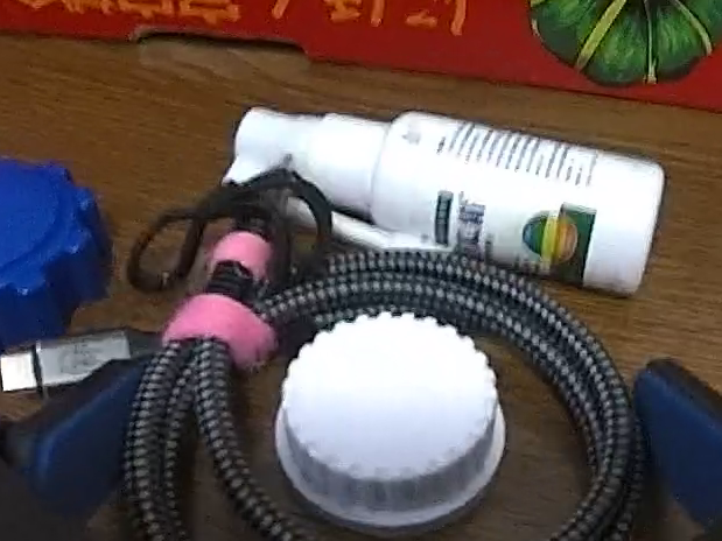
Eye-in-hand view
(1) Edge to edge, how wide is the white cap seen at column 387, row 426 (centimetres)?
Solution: 3.9 cm
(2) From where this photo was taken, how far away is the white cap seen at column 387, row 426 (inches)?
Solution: 5.6 in
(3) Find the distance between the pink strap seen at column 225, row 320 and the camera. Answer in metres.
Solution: 0.145 m
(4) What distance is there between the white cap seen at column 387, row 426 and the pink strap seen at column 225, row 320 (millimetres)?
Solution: 33 mm
